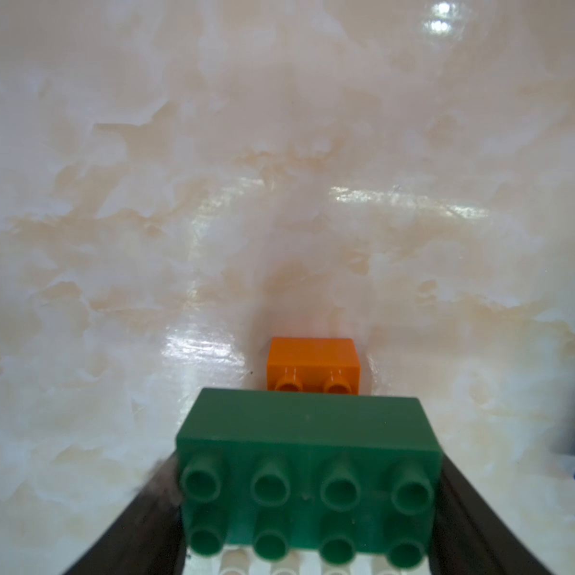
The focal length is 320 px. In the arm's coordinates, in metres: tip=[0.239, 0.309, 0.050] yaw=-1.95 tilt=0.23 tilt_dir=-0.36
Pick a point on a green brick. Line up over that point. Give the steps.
Green brick: at (307, 448)
Spot straight below the gripper: (302, 464)
Error right in the picture ≈ 0.001 m
Error up in the picture ≈ 0.023 m
Picture right, in the arm's axes = (cos(yaw), sin(yaw)) = (cos(-1.95), sin(-1.95)) = (-0.370, -0.929)
Picture up, in the arm's axes = (-sin(yaw), cos(yaw)) = (0.929, -0.370)
Move = error right × picture right + error up × picture up = 0.001 × (-0.370, -0.929) + 0.023 × (0.929, -0.370) = (0.021, -0.009) m
New position = tip + move = (0.239, 0.309) + (0.021, -0.009) = (0.260, 0.300) m
Distance to move = √(0.021² + (-0.009)²) = 0.023 m
Already lined up (within 0.02 m)? 0.023 ≥ 0.02, so no
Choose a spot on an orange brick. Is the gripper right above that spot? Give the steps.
Orange brick: at (312, 361)
Spot straight below the gripper: (302, 464)
Error right in the picture ≈ 0.004 m
Error up in the picture ≈ 0.021 m
Picture right, in the arm's axes = (cos(yaw), sin(yaw)) = (cos(-1.95), sin(-1.95)) = (-0.370, -0.929)
Picture up, in the arm's axes = (-sin(yaw), cos(yaw)) = (0.929, -0.370)
Move = error right × picture right + error up × picture up = 0.004 × (-0.370, -0.929) + 0.021 × (0.929, -0.370) = (0.018, -0.011) m
New position = tip + move = (0.239, 0.309) + (0.018, -0.011) = (0.257, 0.298) m
Distance to move = √(0.018² + (-0.011)²) = 0.021 m
Lined up (within 0.02 m)? 0.021 ≥ 0.02, so no
